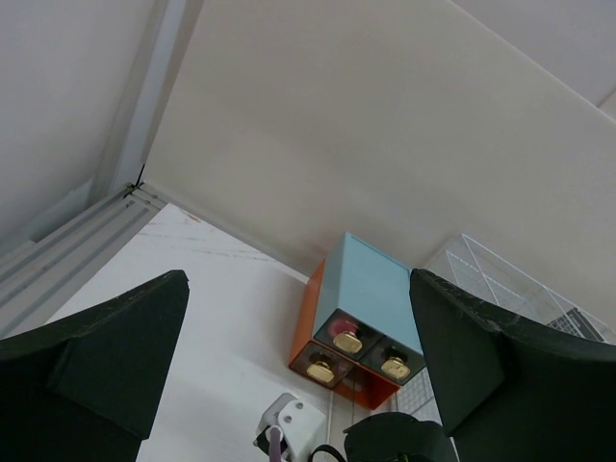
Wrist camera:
Depth comparison between the spot at pixel (475, 247) and the spot at pixel (502, 84): which is farther?
A. the spot at pixel (475, 247)
B. the spot at pixel (502, 84)
Answer:
A
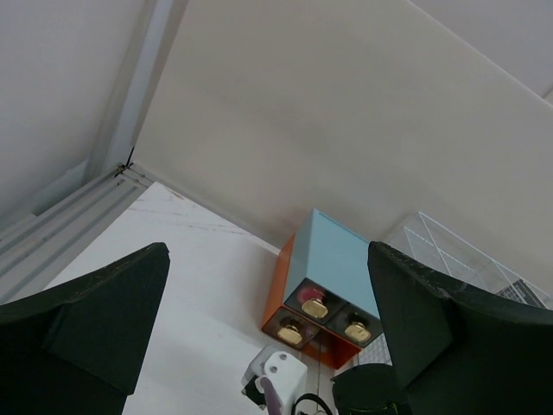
Depth comparison between the spot at pixel (137, 338) and the spot at pixel (314, 59): which is farther?
A. the spot at pixel (314, 59)
B. the spot at pixel (137, 338)
Answer:
A
